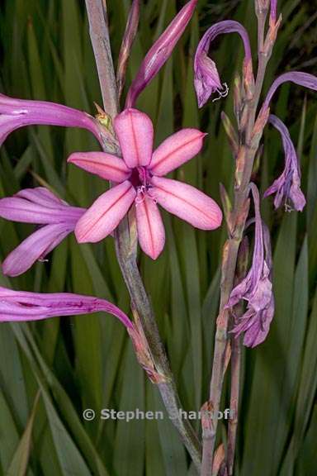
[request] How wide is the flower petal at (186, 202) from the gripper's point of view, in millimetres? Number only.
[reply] 11
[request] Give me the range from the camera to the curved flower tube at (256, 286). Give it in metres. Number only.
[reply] 0.432
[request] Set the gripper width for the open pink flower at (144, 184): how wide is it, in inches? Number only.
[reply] 2.3
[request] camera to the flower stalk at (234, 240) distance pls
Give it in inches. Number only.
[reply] 16.9
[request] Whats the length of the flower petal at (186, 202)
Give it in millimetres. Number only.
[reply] 28
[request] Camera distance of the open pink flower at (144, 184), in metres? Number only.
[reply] 0.405
